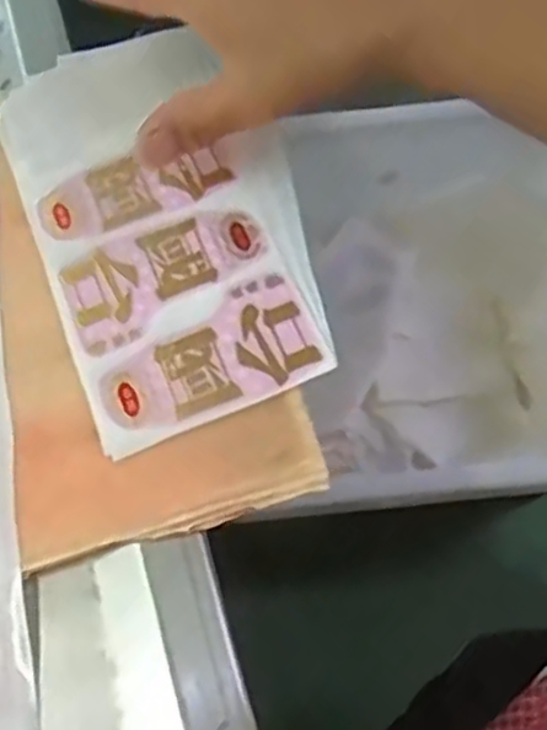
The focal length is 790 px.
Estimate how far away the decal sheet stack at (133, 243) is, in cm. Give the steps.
Edge pixels: (101, 48), (224, 417)
True span ≈ 16.9 cm
Span in pixels = √((224 − 101)² + (417 − 48)²) = 389 px
Distance = focal length × true span ÷ span in pixels = 790 × 16.9 ÷ 389 = 34.3 cm
